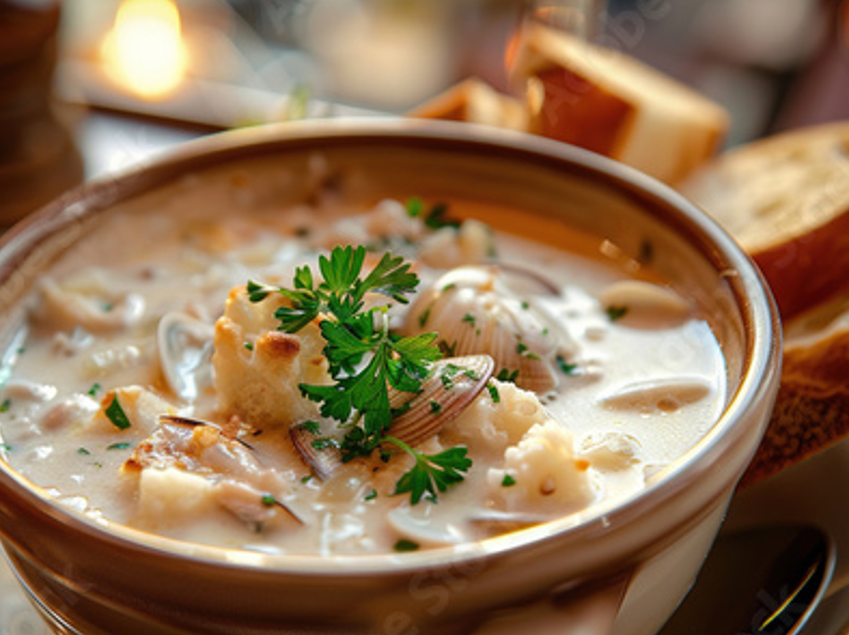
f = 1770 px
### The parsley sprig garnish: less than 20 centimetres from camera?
no

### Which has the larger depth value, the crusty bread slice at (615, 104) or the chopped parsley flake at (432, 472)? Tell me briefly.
The crusty bread slice is the more distant one.

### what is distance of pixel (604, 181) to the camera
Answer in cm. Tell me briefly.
Around 33.8 centimetres.

